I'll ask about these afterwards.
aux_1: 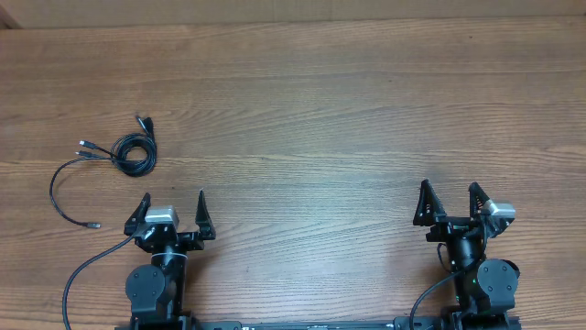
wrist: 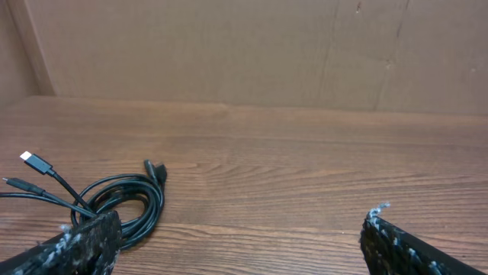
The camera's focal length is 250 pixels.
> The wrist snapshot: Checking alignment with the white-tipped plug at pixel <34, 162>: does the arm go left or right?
I'd say left.
